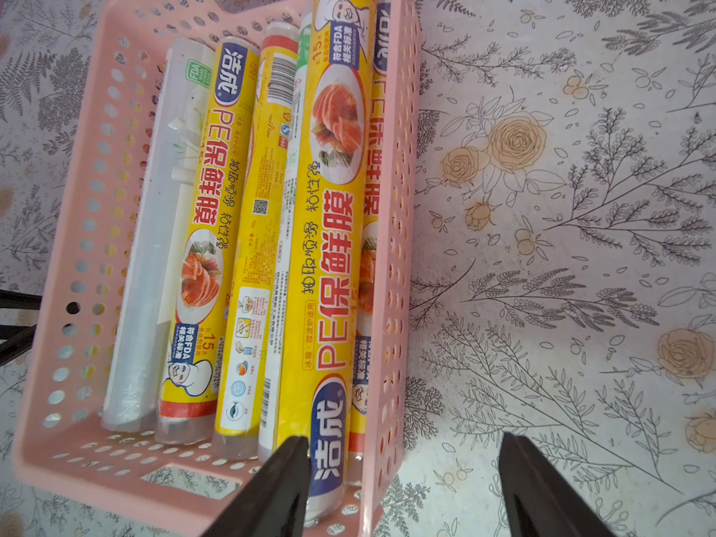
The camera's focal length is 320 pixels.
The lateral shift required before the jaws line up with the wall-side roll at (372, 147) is 0.8 inches to the left.
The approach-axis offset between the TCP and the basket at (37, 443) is 3.3 inches.
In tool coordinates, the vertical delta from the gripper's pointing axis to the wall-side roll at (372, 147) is 2.7 inches up.
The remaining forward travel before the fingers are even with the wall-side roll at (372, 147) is 6.1 inches.
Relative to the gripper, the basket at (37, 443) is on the left.
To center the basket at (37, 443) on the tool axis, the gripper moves 10.0 inches to the left and 4.1 inches down.
